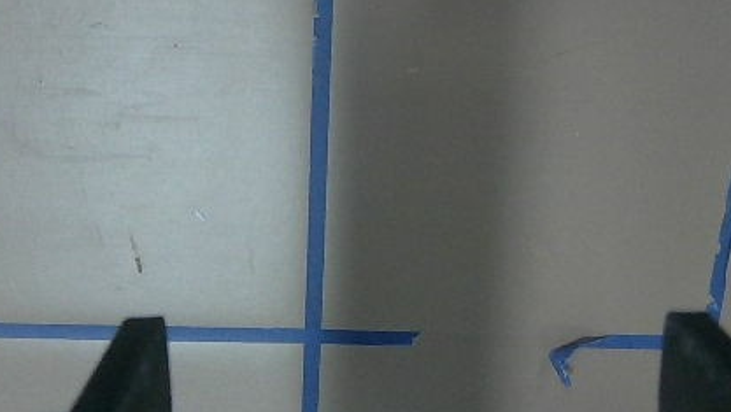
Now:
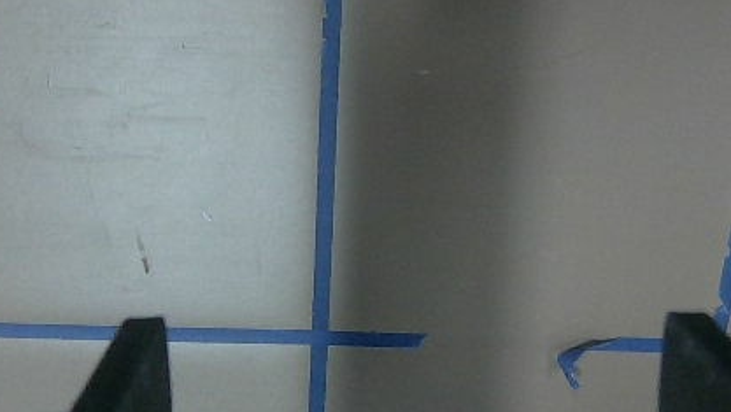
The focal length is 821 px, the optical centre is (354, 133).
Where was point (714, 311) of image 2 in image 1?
[707, 308]
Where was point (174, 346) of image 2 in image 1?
[172, 345]
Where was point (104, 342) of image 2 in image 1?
[99, 342]
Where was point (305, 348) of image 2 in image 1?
[299, 346]
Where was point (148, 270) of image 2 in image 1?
[141, 270]
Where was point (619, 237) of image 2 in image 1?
[610, 235]
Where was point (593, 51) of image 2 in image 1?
[583, 49]
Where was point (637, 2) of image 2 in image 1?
[626, 0]
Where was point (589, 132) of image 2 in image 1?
[580, 130]
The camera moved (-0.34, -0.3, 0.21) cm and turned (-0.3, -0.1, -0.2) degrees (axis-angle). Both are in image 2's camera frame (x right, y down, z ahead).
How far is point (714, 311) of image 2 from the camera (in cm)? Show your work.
Match in image 1: (707, 308)
Lens distortion: small
Corrected for the turn = (707, 308) rotated by (0.3, 0.1, 0.2) degrees = (708, 305)
Parallax in x = 708 - 714 = -6 px, too small to triangulate
Depth ≈ 49.1 cm
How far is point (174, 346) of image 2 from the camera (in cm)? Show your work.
Match in image 1: (172, 345)
Lens distortion: small
Corrected for the turn = (172, 345) rotated by (0.3, 0.1, 0.2) degrees = (173, 340)
Parallax in y = 340 - 346 = -6 px, too small to triangulate
Depth ≈ 49.3 cm
